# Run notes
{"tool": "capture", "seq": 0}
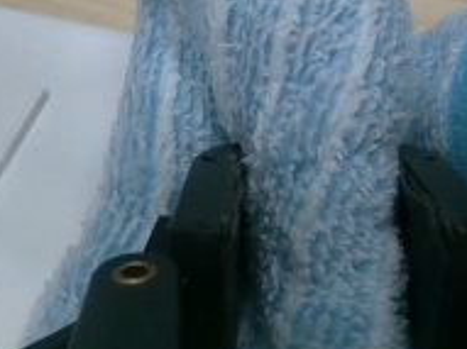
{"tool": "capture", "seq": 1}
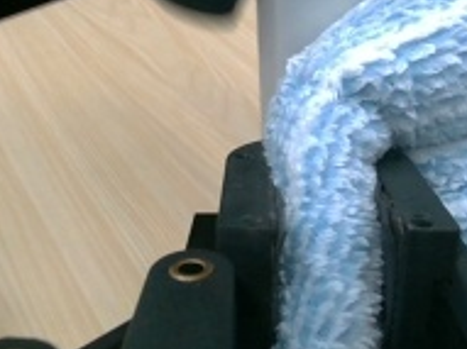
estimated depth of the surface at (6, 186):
33 cm
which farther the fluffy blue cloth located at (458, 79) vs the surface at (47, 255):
the surface at (47, 255)
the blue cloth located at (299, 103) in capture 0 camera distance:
9 cm
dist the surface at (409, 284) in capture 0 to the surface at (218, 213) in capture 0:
3 cm
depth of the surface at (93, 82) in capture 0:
16 cm
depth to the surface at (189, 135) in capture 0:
10 cm
